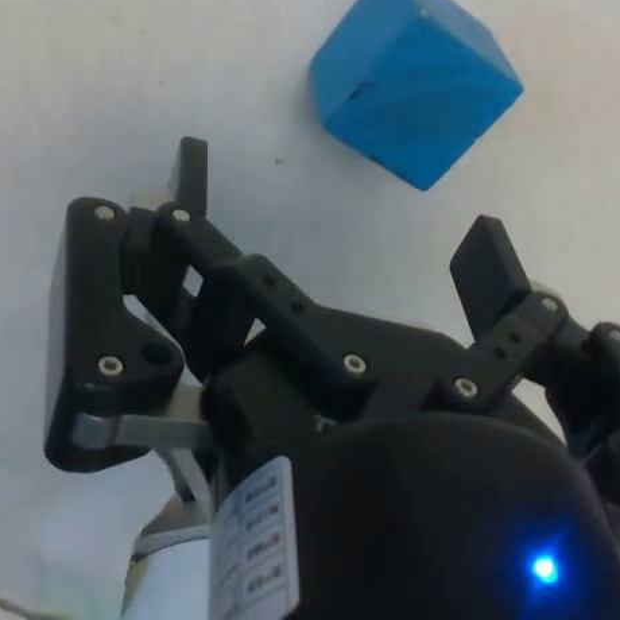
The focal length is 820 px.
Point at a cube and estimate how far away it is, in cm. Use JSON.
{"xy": [413, 78], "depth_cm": 26.6}
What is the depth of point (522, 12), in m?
0.306
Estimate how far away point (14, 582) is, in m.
0.567
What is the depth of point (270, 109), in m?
0.330
